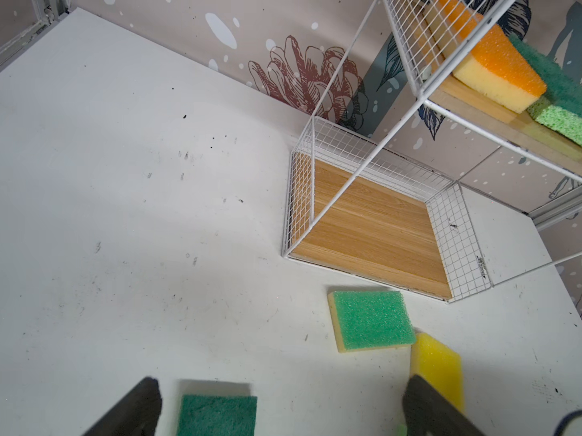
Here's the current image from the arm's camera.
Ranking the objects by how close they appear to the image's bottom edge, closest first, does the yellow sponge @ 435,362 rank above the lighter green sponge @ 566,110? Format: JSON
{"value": "yes"}

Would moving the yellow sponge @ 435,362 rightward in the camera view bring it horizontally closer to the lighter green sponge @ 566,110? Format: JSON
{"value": "yes"}

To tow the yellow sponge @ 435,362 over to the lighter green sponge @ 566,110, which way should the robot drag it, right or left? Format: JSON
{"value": "right"}

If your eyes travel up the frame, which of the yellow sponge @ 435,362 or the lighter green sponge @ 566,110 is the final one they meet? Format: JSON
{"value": "the lighter green sponge"}

